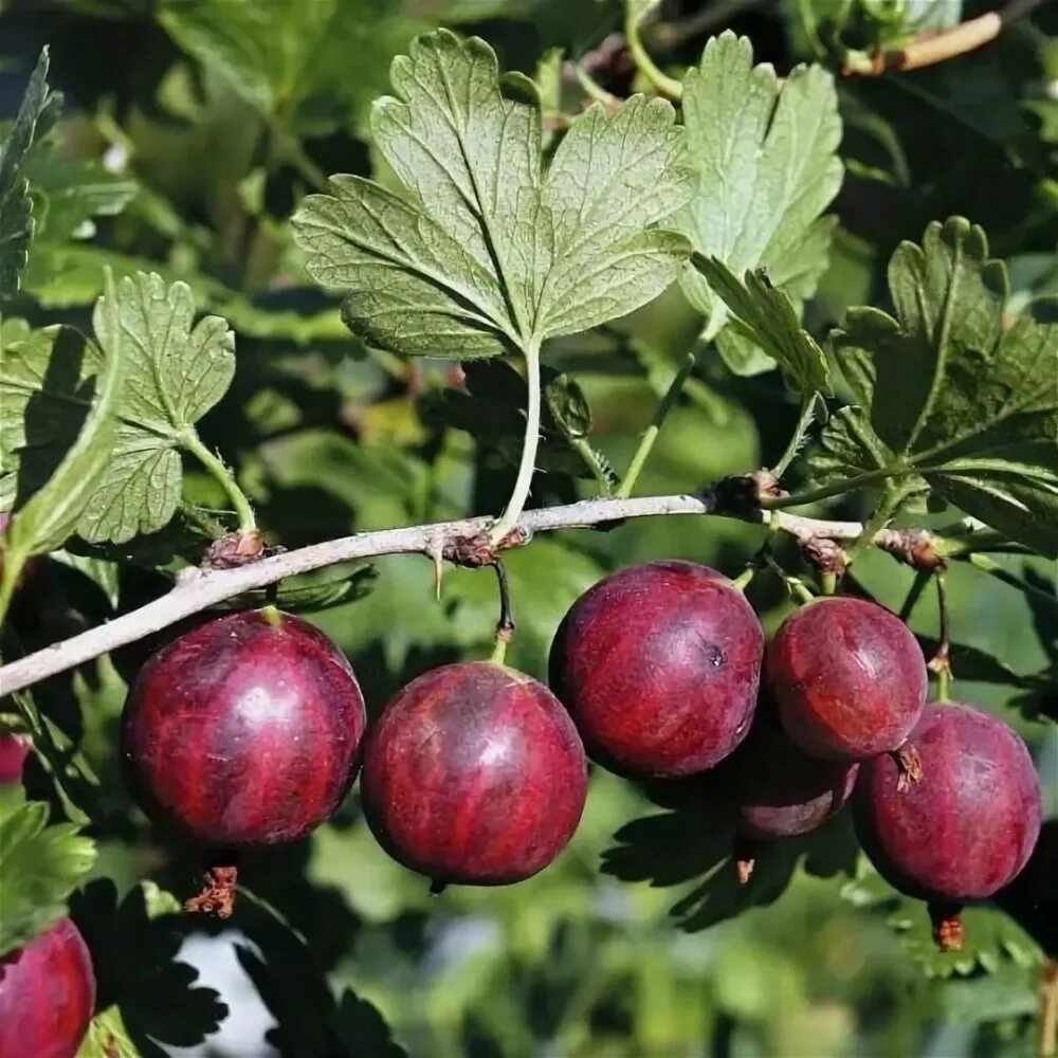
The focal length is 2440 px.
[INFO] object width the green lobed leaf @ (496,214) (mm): 36
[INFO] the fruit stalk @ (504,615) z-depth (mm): 218
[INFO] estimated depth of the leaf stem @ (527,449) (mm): 220
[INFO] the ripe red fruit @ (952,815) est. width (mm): 17
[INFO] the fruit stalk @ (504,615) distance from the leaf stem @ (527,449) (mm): 15
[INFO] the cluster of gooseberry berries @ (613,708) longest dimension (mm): 78
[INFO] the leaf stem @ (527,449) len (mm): 18
